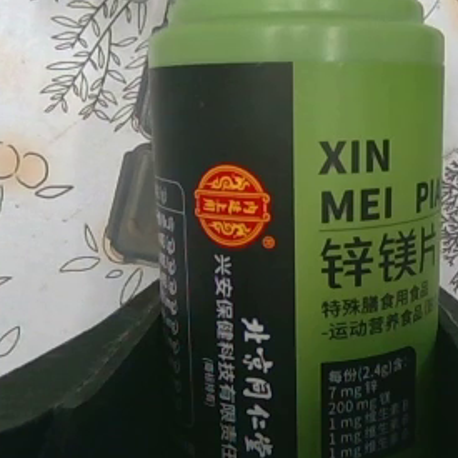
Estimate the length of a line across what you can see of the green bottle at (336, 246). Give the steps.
Physical span: about 4.4 cm
Endpoints: (160, 246), (438, 246)
Apparent span = 438 - 160 = 278 px
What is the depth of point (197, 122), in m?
0.093
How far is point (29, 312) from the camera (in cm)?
17.2
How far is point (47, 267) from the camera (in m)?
0.171
